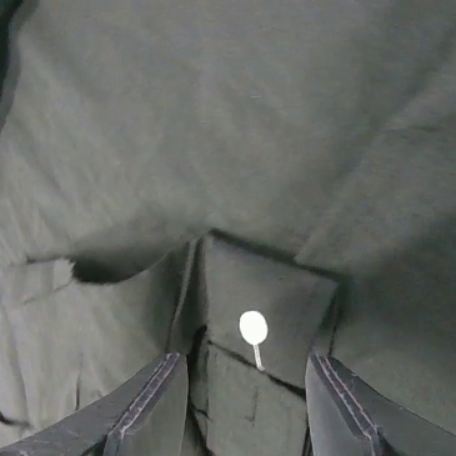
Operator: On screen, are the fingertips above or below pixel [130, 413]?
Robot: above
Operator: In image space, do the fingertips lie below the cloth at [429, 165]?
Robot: yes
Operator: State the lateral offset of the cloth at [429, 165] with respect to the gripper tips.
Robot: right 0.051 m
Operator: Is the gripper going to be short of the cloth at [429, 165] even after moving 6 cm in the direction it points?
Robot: no
